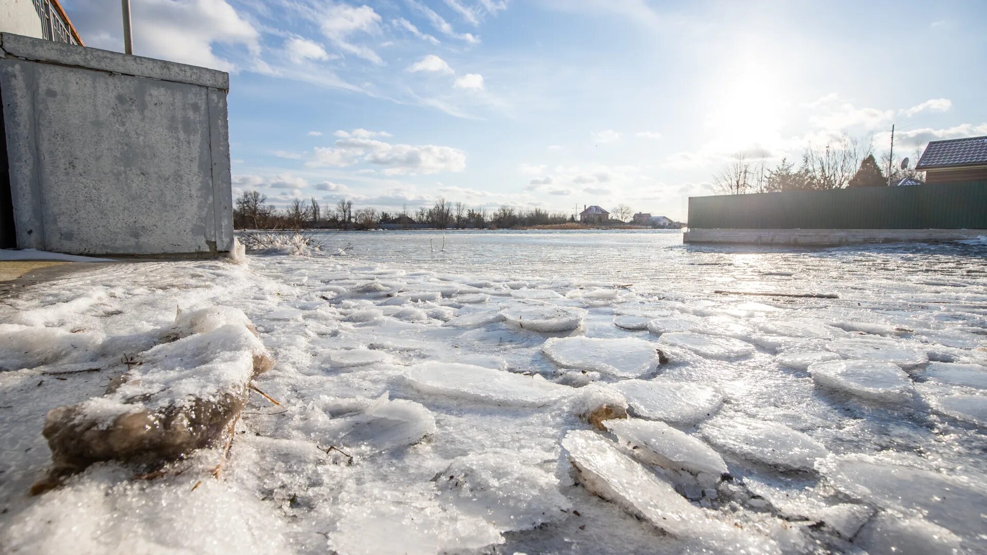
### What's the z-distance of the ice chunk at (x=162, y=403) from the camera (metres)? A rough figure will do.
It's about 0.90 m away.

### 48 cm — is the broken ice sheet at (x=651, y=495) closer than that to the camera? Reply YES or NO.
NO.

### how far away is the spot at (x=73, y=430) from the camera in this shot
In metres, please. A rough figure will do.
I'd say 0.80 m.

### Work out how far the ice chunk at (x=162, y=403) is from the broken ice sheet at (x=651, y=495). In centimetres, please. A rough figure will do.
The distance is about 84 cm.

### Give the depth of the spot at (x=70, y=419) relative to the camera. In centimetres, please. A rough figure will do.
About 81 cm.

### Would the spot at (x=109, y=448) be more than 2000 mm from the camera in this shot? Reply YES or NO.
NO.

